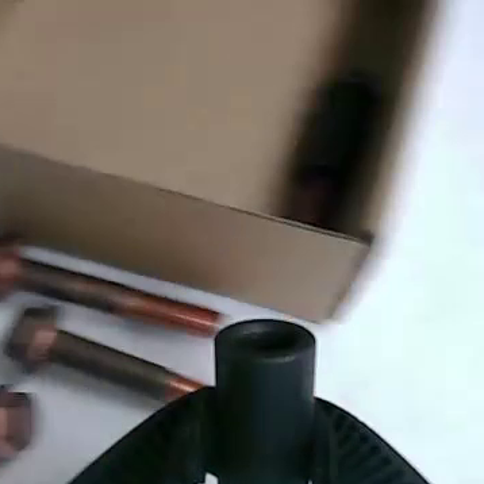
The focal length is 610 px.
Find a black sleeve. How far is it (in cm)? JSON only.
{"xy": [264, 406], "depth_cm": 11.3}
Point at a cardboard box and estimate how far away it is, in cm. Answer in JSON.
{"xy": [153, 121], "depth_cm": 20.7}
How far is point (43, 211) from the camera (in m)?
0.17
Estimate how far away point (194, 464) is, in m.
0.11
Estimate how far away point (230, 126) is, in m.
0.21
